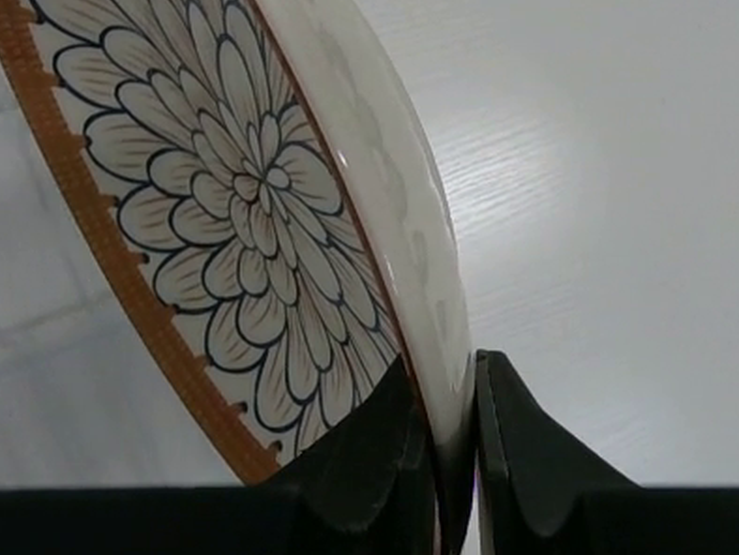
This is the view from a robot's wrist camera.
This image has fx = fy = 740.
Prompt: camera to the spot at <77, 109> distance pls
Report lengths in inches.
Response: I'd say 9.0 inches.

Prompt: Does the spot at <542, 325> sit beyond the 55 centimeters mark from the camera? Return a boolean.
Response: false

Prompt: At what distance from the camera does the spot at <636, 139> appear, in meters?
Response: 0.409 meters, roughly.

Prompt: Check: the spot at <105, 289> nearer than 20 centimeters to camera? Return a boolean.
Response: false

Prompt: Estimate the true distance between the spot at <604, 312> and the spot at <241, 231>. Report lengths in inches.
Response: approx 10.1 inches

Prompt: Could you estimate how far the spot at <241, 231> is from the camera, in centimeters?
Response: It's 22.5 centimeters away.

